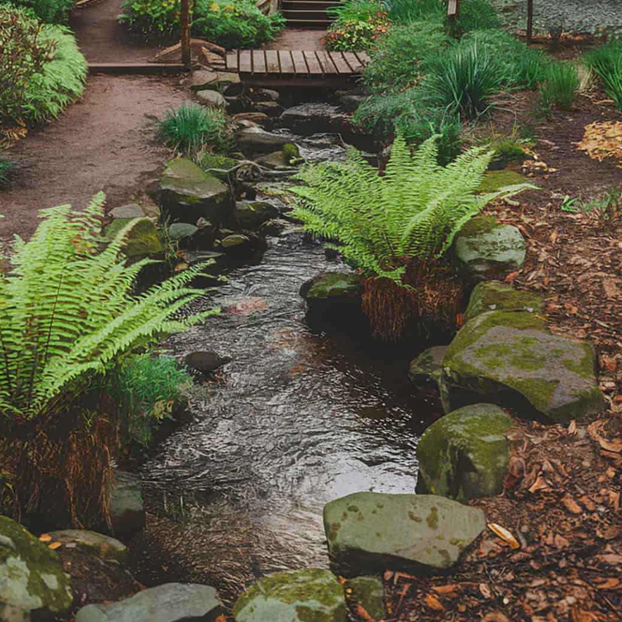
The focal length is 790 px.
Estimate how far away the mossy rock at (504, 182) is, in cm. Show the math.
Edge pixels: (481, 181), (535, 185)
Physical span: about 38.1 cm
Apparent span = sqrt((535 - 481)^2 + (185 - 181)^2) = 54 px
Depth = focal length * physical span / apparent span = 790 * 38.1 / 54 = 557.4 cm
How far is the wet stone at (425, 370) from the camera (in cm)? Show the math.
Edge pixels: (440, 345), (430, 390)
Physical span: about 25.7 cm
Apparent span = sqrt((440 - 430)^2 + (390 - 345)^2) = 46 px
Depth = focal length * physical span / apparent span = 790 * 25.7 / 46 = 441.4 cm
